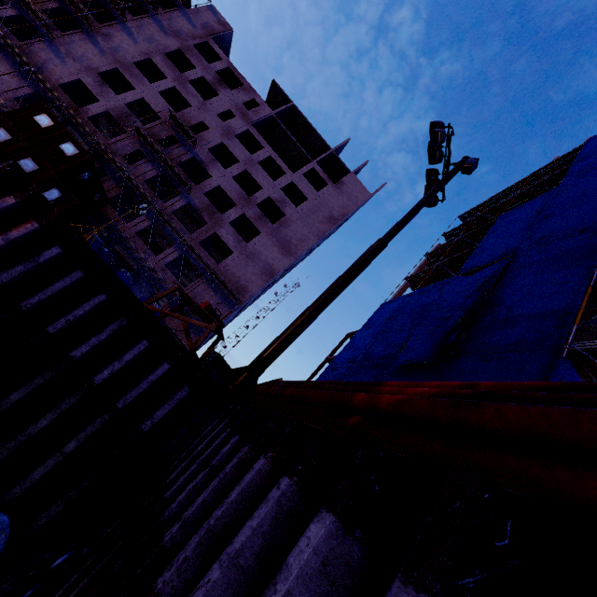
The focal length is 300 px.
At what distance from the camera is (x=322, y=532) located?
3.84 feet

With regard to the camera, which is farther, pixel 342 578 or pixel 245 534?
pixel 245 534

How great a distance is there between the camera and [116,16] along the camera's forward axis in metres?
33.0

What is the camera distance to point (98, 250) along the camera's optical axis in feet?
75.4

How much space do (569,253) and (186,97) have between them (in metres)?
38.2

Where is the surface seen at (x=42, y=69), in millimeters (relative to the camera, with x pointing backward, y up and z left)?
(-28656, 21985, 24582)

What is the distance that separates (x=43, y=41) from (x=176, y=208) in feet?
67.8

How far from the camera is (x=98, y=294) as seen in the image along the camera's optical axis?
476 centimetres

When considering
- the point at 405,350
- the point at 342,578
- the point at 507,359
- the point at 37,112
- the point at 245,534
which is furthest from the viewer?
the point at 37,112

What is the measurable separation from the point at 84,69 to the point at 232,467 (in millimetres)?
42616

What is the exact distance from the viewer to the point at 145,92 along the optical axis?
32031 mm

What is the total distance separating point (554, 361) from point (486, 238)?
49.6ft

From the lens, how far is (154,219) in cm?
2900

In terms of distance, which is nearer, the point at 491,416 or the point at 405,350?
the point at 491,416

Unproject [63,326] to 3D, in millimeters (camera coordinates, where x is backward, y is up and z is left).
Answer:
(-4477, -413, 3518)

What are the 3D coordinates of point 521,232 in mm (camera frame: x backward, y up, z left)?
(-17797, 3921, -13320)

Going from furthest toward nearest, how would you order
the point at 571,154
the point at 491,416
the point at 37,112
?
the point at 571,154 > the point at 37,112 > the point at 491,416

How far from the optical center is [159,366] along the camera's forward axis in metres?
4.83

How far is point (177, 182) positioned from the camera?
30828 mm

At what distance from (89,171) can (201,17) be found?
30.7 meters

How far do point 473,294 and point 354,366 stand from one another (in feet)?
26.8

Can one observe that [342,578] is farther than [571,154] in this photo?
No

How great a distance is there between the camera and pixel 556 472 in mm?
967
